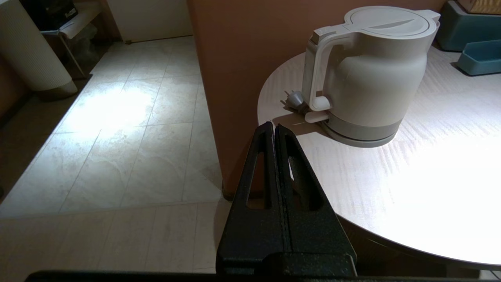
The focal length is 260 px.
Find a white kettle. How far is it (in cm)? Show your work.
Position in the image: (372, 78)
Endpoints: (307, 43), (417, 89)
Span in the image = √((417 - 307)² + (89 - 43)²) = 119 px
Real span ≈ 17.3 cm
Distance from the camera = focal length × real span / span in the image = 260 × 17.3 / 119 = 37.8 cm
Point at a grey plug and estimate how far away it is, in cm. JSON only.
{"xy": [294, 98], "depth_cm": 49.0}
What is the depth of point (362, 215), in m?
0.337
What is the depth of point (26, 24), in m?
1.568
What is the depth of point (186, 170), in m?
1.352
